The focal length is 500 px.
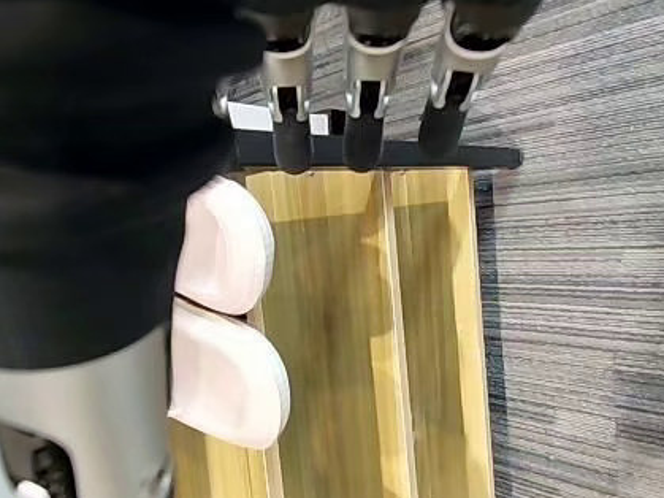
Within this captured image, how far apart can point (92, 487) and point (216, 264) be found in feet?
0.877

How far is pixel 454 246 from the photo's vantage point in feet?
2.022

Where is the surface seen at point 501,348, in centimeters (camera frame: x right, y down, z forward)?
(22.7, 13.5, 70.0)

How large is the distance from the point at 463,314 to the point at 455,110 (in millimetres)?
494

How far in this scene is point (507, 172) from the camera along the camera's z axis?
26.46 inches

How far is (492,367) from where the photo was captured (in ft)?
2.329

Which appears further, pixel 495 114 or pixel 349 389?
pixel 495 114

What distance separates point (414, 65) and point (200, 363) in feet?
1.846

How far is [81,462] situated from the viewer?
5.7 centimetres

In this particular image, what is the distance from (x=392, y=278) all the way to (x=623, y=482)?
0.421m

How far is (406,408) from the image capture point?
477 millimetres

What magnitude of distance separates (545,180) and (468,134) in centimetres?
11.6

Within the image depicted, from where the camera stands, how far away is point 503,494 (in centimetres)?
71.8

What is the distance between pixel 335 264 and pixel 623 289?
349 mm

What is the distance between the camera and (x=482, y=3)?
7.8 centimetres

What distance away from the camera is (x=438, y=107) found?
0.528 feet

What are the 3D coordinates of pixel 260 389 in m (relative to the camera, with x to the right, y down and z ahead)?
(-0.044, 0.088, 0.301)

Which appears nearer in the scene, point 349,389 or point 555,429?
point 349,389

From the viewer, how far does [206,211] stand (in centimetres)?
31.7

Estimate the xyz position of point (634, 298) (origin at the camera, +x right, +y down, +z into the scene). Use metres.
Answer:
(0.339, 0.058, 0.605)
